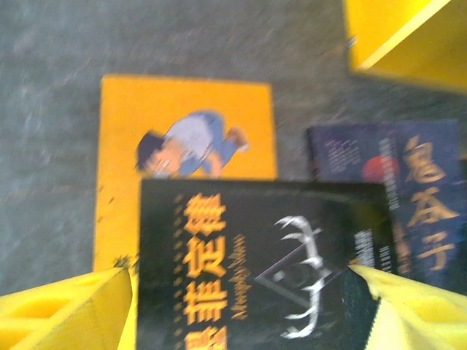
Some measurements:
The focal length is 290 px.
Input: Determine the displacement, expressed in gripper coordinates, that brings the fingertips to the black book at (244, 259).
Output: Measured from the fingertips in gripper coordinates, the black book at (244, 259) lies 0.8 cm to the right, 7.4 cm down and 9.3 cm forward.
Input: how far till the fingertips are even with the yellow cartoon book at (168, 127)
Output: The yellow cartoon book at (168, 127) is 15.9 cm ahead.
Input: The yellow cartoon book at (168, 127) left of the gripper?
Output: Yes.
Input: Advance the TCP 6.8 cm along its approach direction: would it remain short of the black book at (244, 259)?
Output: Yes.
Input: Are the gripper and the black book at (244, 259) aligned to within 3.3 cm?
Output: No.
